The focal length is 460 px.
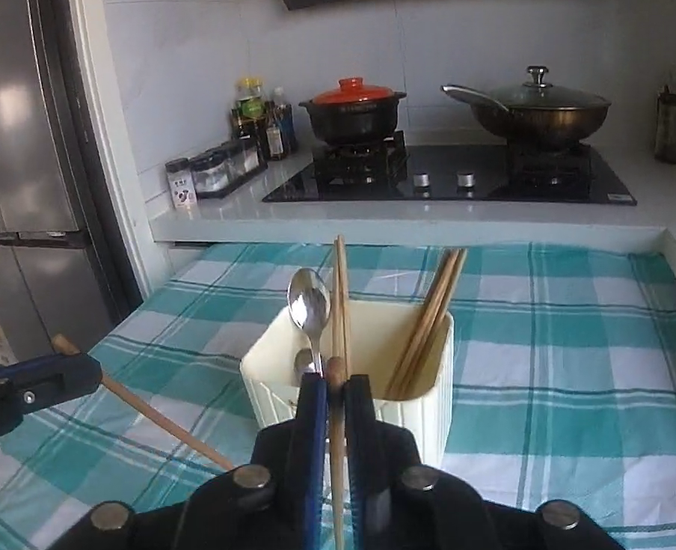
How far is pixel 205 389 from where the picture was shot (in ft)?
1.742

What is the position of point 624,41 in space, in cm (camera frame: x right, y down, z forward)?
(76.3, -61.0, 92.7)

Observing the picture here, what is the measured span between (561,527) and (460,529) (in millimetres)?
18

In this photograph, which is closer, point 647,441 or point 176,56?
point 647,441

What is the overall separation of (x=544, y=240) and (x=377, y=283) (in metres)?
0.289

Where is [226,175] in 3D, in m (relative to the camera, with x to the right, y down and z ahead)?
(-0.267, -0.239, 1.068)

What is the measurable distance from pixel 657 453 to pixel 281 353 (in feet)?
1.249

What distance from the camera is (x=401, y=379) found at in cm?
39.7

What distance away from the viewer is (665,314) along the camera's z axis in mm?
511

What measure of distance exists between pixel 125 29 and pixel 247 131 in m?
0.485

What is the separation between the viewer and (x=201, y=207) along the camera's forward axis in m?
0.991

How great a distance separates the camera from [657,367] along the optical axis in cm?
43.3

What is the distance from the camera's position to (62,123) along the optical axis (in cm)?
82.8

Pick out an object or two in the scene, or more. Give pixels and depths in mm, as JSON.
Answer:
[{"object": "teal checked cloth", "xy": [564, 344], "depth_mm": 509}]

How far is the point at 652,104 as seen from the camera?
0.971 m

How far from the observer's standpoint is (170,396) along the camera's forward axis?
0.524m

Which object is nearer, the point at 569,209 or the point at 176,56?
the point at 569,209

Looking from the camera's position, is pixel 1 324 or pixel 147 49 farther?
pixel 1 324
